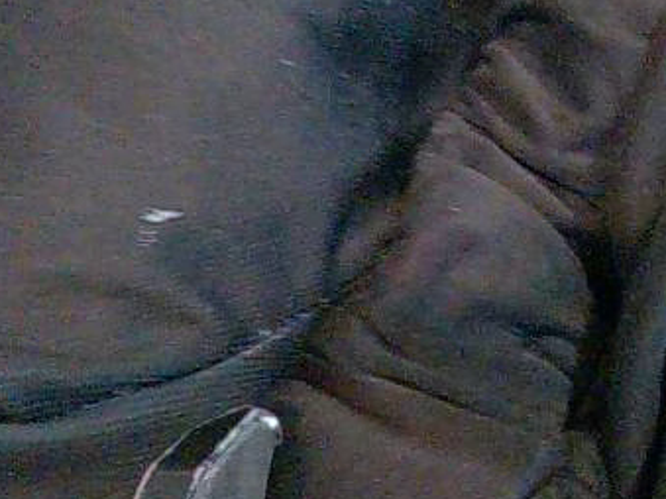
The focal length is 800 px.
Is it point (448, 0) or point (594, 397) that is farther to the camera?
point (448, 0)

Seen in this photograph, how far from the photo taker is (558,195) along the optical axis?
0.411 feet

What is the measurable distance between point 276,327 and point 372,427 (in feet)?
0.073

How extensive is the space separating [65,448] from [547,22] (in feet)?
0.330

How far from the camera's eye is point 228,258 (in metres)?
0.118

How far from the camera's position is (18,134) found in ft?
0.380

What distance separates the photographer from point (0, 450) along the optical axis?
10.1 centimetres

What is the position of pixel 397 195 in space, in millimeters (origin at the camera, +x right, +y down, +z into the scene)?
(11, -9, 140)

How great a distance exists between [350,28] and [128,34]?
3.7cm

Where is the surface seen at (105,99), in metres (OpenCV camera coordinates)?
(-0.030, -0.020, 0.118)

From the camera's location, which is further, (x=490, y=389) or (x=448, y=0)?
(x=448, y=0)

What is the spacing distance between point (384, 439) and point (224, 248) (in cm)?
3.5

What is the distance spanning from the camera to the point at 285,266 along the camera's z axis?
0.124 meters

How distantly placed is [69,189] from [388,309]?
45mm

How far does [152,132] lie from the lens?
0.384ft

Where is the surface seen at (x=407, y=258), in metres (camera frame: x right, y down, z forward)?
(0.011, 0.001, 0.117)

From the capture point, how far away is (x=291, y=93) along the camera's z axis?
130 millimetres

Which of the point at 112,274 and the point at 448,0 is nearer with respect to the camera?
the point at 112,274

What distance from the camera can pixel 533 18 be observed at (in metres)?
0.141

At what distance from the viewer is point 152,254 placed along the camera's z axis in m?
0.111
